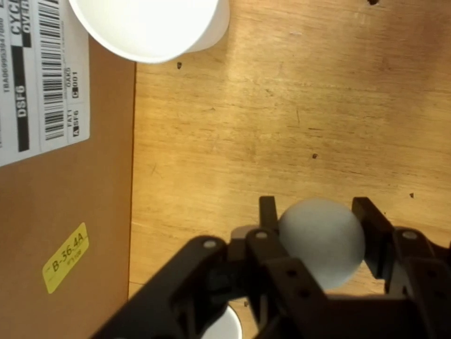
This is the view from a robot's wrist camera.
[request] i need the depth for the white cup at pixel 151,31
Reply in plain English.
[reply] 20.5cm from the camera.
